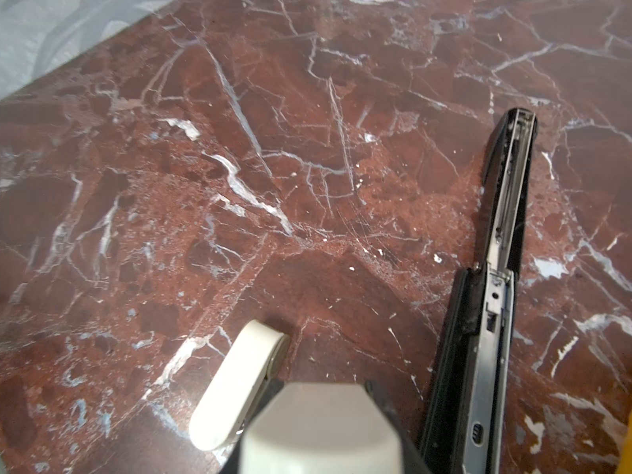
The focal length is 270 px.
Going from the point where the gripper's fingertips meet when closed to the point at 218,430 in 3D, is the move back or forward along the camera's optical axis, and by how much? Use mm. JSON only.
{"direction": "forward", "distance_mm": 40}

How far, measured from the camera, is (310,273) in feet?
0.67

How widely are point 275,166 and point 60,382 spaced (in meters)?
0.22

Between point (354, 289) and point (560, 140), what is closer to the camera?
point (354, 289)

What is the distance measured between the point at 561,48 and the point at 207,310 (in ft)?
1.40

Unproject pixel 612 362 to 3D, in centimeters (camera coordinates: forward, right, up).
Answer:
(16.4, 18.6, -7.4)

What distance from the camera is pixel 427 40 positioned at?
30.7cm

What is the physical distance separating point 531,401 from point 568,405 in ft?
0.07

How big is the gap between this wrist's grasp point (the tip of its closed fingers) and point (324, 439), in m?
0.03

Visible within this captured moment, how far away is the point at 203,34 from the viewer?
13.72 inches

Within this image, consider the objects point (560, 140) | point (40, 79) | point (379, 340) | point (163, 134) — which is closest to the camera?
point (379, 340)

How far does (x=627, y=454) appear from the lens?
13.6 centimetres

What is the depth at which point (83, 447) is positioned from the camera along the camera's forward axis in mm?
170

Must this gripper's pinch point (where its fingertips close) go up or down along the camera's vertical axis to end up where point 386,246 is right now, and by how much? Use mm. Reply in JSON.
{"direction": "up", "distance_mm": 44}

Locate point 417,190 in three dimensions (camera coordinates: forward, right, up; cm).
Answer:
(22.6, 8.7, 3.7)

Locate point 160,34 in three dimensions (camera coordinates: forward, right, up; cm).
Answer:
(35.6, -20.4, 25.0)

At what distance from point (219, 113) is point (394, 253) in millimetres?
226

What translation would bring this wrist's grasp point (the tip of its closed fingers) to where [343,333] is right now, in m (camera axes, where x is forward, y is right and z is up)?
(0.091, 0.018, -0.012)

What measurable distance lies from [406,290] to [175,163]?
0.24 metres

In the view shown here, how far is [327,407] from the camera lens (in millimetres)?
76

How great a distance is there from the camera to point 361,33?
0.32m

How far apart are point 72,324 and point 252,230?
14.9cm

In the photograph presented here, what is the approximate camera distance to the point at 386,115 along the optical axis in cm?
26.5

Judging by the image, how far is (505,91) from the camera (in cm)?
26.4

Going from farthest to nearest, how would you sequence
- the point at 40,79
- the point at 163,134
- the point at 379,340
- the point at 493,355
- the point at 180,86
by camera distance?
the point at 40,79, the point at 180,86, the point at 163,134, the point at 379,340, the point at 493,355

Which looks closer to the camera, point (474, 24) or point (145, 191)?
point (145, 191)

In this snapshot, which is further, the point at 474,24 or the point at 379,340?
the point at 474,24
